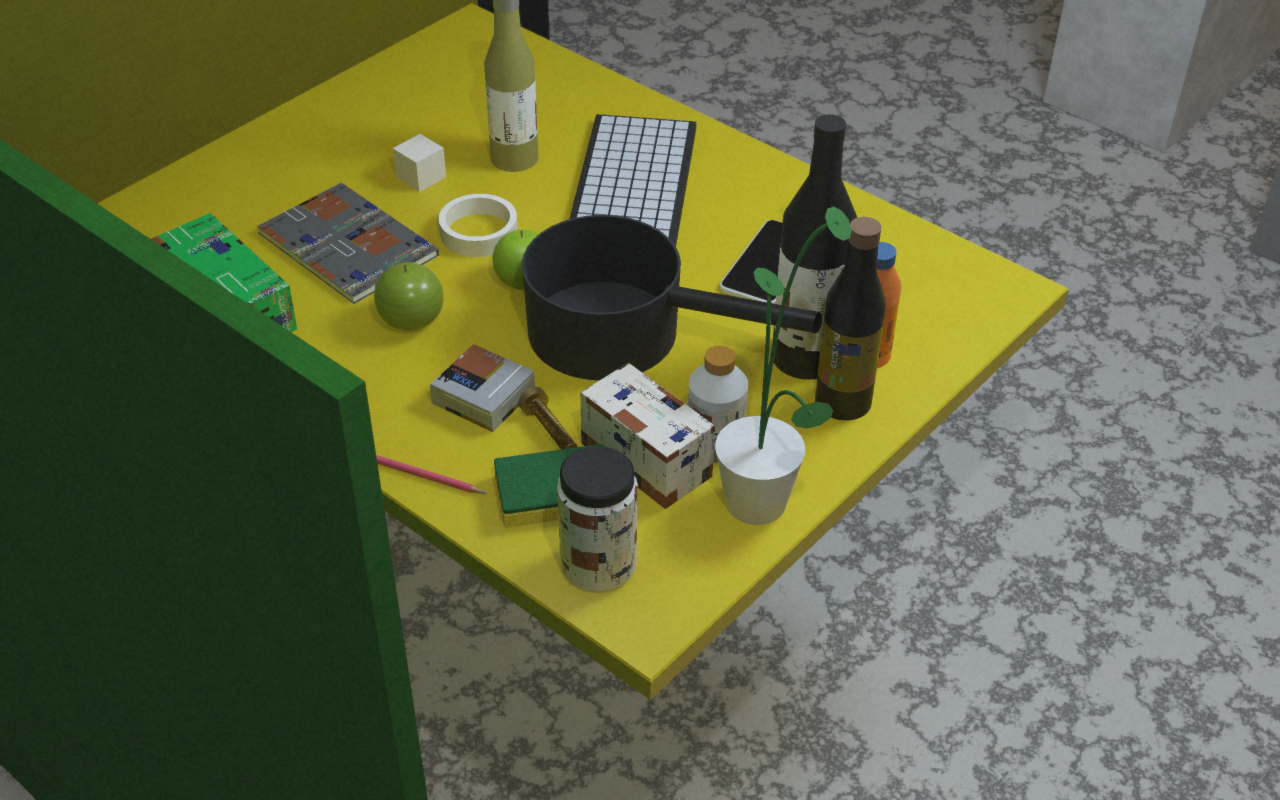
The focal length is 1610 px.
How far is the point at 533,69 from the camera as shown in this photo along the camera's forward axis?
1.930 m

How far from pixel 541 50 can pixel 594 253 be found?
0.512 m

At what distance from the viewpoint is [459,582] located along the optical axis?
7.940 feet

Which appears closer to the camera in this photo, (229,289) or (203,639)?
(203,639)

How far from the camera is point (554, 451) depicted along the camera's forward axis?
1614 mm

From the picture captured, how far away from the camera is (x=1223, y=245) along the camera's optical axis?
302.9 centimetres

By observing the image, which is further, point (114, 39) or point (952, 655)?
point (952, 655)

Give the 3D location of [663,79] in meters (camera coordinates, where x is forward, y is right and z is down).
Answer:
(3.432, 0.050, -0.681)

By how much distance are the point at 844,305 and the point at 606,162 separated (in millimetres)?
510

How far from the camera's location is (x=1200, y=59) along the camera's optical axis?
314.4 centimetres

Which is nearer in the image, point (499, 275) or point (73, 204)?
point (73, 204)

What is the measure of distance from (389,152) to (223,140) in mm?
215

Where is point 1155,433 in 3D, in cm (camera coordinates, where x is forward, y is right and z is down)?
(266.2, 85.0, 5.5)

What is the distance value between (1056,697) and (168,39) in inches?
57.88

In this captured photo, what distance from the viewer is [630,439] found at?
157.8 cm

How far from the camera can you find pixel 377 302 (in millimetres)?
1754

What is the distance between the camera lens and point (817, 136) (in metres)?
1.553
